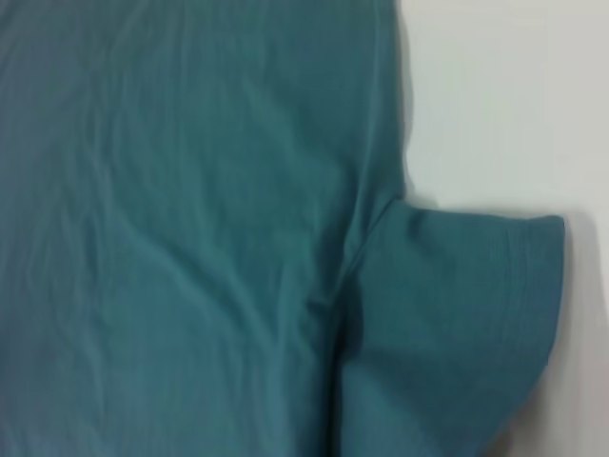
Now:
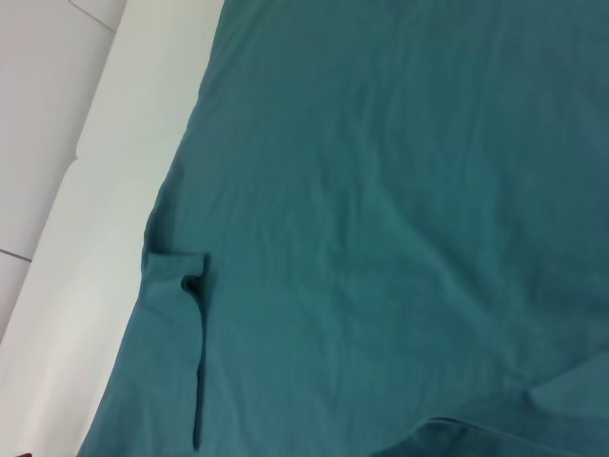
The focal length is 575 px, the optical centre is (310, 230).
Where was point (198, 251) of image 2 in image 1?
out of view
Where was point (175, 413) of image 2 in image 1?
out of view
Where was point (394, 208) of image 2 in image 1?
[130, 221]
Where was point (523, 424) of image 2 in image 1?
[244, 386]
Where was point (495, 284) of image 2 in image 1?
[212, 268]
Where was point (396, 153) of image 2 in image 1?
[125, 170]
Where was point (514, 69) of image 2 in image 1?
[202, 71]
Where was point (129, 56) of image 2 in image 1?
out of view
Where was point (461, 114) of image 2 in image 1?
[169, 121]
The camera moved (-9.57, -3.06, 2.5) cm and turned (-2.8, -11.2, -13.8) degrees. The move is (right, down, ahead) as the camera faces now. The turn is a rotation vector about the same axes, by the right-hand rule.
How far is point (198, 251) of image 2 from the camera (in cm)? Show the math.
Match in image 1: out of view, so can't triangulate
Estimated depth ≈ 53.9 cm
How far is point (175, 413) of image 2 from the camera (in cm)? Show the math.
Match in image 1: out of view, so can't triangulate
Estimated depth ≈ 47.3 cm
